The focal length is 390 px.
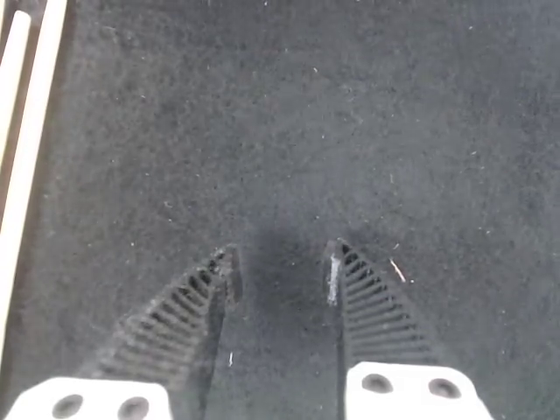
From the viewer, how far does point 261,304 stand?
0.136 meters

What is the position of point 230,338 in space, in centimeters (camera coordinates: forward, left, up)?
(13.5, 2.0, -4.4)

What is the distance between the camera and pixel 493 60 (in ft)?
0.473

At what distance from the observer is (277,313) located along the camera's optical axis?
0.446 feet

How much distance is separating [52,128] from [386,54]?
0.391 ft

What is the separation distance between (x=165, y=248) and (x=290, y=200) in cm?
4.6

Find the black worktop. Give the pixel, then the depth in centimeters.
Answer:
(350, 105), 14.1 centimeters

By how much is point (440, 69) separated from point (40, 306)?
16.1 centimetres

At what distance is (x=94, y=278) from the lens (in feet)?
0.438

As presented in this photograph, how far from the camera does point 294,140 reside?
0.139m

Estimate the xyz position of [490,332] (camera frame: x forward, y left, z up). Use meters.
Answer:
(0.140, -0.071, -0.043)

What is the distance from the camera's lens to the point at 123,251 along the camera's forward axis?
13.4 cm

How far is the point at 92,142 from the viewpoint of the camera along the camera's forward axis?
5.33 inches

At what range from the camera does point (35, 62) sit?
136 millimetres

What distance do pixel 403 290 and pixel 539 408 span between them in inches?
2.54
